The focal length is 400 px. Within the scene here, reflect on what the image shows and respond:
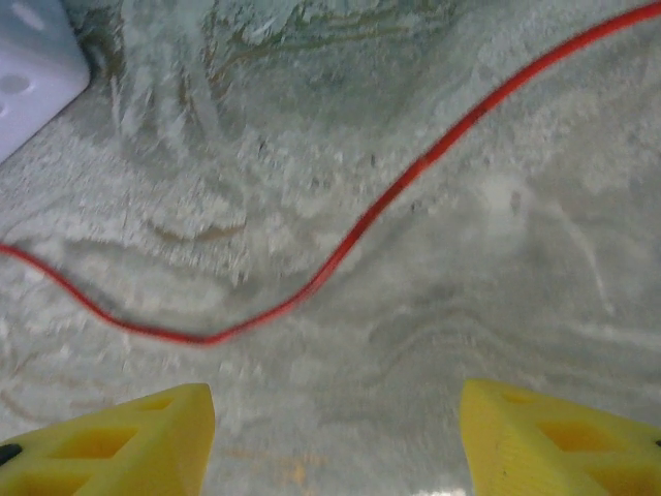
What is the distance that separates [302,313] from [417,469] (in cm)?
5.5

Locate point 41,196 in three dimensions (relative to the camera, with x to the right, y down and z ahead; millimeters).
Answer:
(-117, -21, 161)

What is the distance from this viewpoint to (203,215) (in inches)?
5.35

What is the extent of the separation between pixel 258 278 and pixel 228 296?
0.50 inches

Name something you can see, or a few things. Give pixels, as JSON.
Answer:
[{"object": "red cable", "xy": [351, 238]}]

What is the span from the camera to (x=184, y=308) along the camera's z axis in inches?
5.44

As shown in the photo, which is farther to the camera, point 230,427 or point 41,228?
point 41,228

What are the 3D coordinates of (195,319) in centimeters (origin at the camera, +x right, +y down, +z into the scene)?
(-4.6, 2.4, 13.7)

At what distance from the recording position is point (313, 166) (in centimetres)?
12.3

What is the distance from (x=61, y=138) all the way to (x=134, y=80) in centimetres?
4.1

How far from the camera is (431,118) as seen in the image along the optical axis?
11.2 cm

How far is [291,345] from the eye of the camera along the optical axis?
125mm

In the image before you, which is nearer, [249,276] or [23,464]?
[23,464]

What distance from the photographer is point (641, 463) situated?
0.059m

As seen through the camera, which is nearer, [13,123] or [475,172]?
[475,172]

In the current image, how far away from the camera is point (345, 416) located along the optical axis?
0.391ft

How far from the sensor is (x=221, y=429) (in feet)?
0.436
